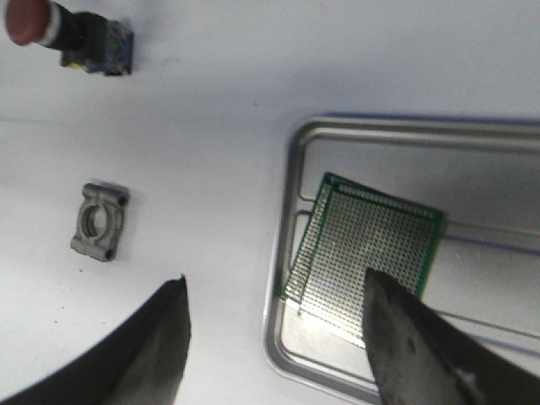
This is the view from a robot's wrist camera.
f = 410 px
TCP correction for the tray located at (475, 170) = right by 9.6 cm, then up by 1.0 cm
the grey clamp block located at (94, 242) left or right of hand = left
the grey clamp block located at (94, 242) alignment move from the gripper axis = left by 13.2 cm, then down by 7.2 cm
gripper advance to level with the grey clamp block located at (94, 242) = 17.9 cm
